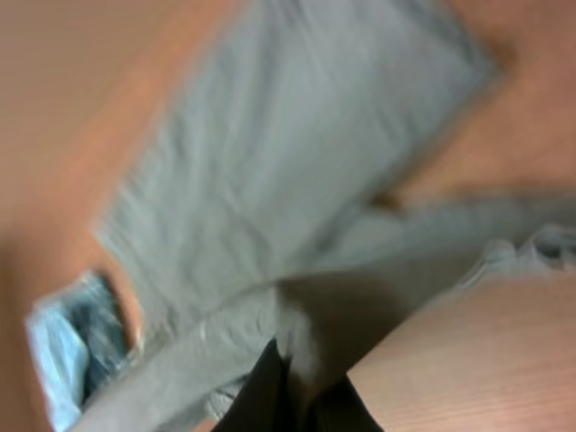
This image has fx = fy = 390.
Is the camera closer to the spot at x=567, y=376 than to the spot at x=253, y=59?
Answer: yep
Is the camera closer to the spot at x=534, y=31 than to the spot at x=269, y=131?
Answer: yep
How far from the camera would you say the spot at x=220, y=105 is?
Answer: Looks like 0.461 metres.
